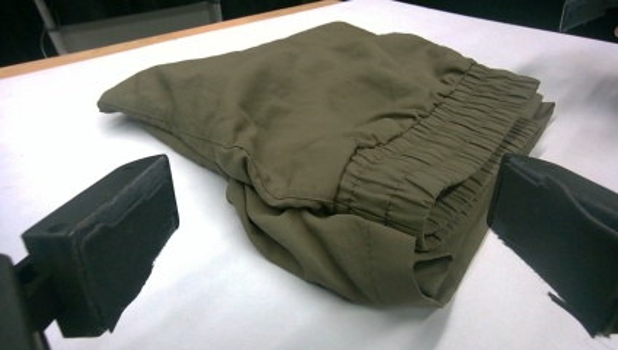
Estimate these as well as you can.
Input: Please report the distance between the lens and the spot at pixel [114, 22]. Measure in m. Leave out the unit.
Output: 1.500
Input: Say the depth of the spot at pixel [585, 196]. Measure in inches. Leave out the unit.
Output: 2.3
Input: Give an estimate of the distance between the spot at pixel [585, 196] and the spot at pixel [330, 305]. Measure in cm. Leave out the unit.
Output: 10.1
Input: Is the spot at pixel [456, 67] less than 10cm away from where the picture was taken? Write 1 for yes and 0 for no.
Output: 0
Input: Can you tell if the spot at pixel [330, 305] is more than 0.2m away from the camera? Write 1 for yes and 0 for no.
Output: 0
